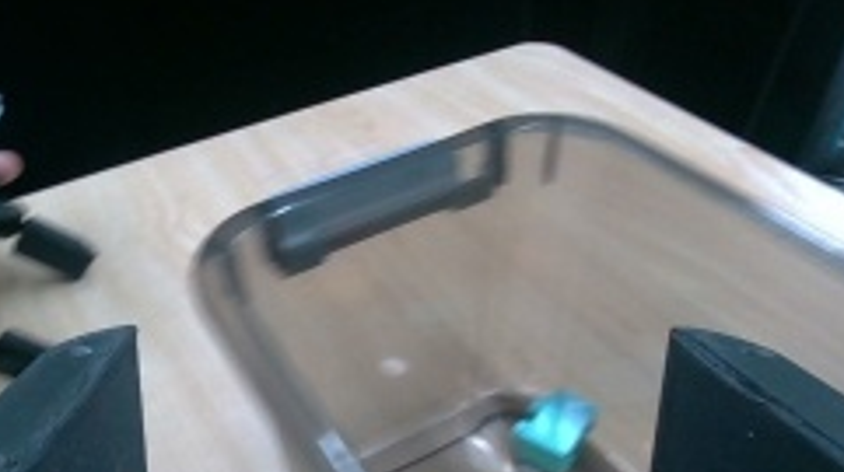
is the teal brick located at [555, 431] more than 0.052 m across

No.

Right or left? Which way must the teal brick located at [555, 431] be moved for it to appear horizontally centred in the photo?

Left.

